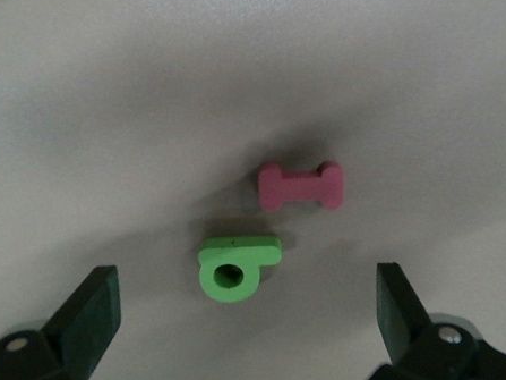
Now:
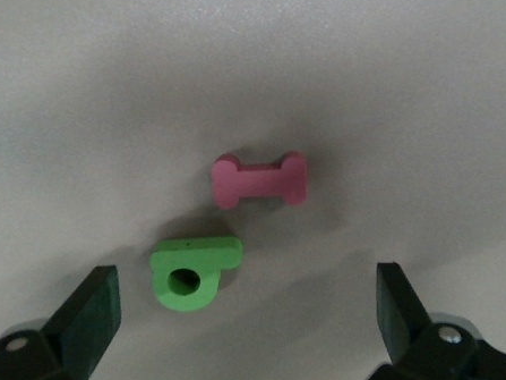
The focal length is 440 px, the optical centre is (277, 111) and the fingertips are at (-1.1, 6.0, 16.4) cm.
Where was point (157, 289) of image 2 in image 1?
[204, 282]
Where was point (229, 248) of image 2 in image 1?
[270, 247]
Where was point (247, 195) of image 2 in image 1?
[289, 200]
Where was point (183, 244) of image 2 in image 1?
[229, 242]
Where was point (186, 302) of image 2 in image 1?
[229, 294]
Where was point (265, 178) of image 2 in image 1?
[306, 185]
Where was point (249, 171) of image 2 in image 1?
[292, 178]
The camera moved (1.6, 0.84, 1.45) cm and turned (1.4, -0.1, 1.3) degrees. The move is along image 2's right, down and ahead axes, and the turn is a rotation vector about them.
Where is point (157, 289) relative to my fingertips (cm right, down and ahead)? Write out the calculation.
In image 1: (204, 282)
Lens distortion: small
Without the rotation = (204, 282) rotated by (-1.4, 0.1, -1.3) degrees = (208, 296)
Parallax in x = 208 - 157 = 51 px
Pixels from centre = 208 - 277 = -69 px
Depth = (focal length × move right - pixels from centre × move ahead) / parallax = (440 × 1.6 - (-69) × 1.45) / 51 = (704 - (-100.05)) / 51 = 804.05 / 51 = 15.8 cm
Right of the camera = (x - centre x) × depth / focal length = (157 - 277) × 15.8 / 440 = -4.3 cm
Down from the camera = (y - centre y) × depth / focal length = (289 - 111) × 15.8 / 440 = 6.4 cm
From the fingertips = (right, down, depth) - fingertips = (-4.3, 6.4, 15.8) - (-1.1, 6.0, 16.4) = (-3.2, 0.4, -0.6) cm
Is that point where the fingertips would close? maybe
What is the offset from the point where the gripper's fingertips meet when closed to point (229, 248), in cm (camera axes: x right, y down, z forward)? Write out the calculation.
In image 1: (270, 247)
Lens distortion: small
Without the rotation = (270, 247) rotated by (-1.4, 0.1, -1.3) degrees = (274, 259)
Parallax in x = 274 - 229 = 45 px
Pixels from centre = 274 - 277 = -3 px
Depth = (focal length × move right - pixels from centre × move ahead) / parallax = (440 × 1.6 - (-3) × 1.45) / 45 = (704 - (-4.35)) / 45 = 708.35 / 45 = 15.7 cm
Right of the camera = (x - centre x) × depth / focal length = (229 - 277) × 15.7 / 440 = -1.7 cm
Down from the camera = (y - centre y) × depth / focal length = (248 - 111) × 15.7 / 440 = 4.9 cm
From the fingertips = (right, down, depth) - fingertips = (-1.7, 4.9, 15.7) - (-1.1, 6.0, 16.4) = (-0.6, -1.1, -0.7) cm
Is that point where the fingertips would close? maybe
